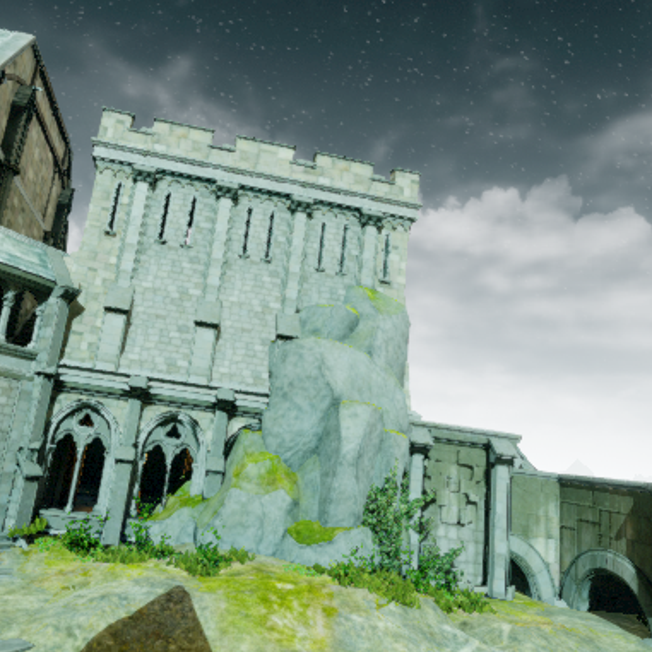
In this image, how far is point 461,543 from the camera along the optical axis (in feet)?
70.8

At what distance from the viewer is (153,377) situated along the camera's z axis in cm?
1950

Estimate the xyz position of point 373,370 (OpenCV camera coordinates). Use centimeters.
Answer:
(168, 166, 2097)

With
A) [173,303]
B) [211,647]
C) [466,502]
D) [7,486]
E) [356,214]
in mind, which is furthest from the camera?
[356,214]

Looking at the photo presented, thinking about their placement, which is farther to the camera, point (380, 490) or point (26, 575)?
point (380, 490)

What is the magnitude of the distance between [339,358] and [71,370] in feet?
31.9

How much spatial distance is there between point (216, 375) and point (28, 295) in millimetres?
12658

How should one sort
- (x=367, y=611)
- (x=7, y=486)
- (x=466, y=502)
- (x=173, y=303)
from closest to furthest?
(x=367, y=611) < (x=7, y=486) < (x=173, y=303) < (x=466, y=502)

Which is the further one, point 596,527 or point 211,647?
point 596,527

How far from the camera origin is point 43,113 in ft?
85.9

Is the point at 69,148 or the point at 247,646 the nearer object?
the point at 247,646

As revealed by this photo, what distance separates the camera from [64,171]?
30.8 m

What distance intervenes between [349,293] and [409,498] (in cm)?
829

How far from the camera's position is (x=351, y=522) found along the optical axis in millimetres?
18205

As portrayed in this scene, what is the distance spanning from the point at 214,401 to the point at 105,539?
5.97 meters

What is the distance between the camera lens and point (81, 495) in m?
28.2

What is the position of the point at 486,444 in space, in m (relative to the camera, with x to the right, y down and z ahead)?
(6.20, 4.66, 22.70)

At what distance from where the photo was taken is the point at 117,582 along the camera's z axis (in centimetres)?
1402

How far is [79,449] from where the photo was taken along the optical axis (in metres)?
18.9

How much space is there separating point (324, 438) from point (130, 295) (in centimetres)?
896

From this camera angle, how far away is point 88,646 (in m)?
10.9

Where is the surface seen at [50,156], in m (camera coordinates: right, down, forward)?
(-15.30, -9.38, 28.52)

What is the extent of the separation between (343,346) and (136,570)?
1020 centimetres
